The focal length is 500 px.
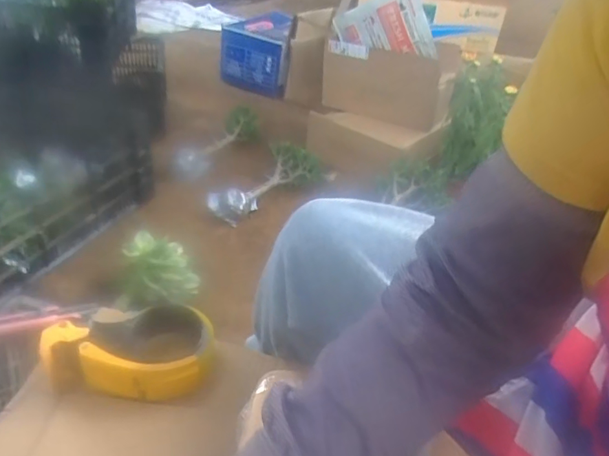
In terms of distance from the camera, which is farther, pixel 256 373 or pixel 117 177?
pixel 117 177

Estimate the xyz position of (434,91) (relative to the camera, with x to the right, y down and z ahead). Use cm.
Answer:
(40.5, -42.8, 157.4)

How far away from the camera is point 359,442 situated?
311 millimetres

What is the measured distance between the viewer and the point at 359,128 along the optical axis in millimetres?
1579

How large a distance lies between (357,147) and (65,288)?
912 mm

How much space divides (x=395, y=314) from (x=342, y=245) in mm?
155

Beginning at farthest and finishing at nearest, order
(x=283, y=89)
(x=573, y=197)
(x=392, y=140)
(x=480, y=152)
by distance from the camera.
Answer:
1. (x=283, y=89)
2. (x=392, y=140)
3. (x=480, y=152)
4. (x=573, y=197)

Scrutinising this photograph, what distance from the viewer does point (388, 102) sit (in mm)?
1564

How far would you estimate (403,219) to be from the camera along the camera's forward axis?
0.494 metres

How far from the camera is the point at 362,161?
1.555 metres

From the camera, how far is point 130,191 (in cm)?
134.5

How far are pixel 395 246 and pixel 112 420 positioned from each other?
342 millimetres

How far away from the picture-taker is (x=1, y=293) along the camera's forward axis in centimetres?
97.4

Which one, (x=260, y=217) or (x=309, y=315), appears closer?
(x=309, y=315)

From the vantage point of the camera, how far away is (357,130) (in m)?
1.575

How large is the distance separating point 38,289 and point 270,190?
65.0cm

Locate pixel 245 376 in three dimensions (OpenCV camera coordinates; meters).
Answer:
(-0.069, 0.174, 0.589)

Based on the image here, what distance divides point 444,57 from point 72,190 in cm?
110.4

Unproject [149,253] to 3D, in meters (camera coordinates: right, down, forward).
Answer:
(-0.308, 0.051, 0.998)

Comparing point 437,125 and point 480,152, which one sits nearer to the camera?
point 480,152

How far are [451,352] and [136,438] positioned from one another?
35.5 centimetres

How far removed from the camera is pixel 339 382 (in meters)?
0.320

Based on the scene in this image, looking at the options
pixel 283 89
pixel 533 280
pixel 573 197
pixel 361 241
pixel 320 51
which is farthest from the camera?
pixel 283 89
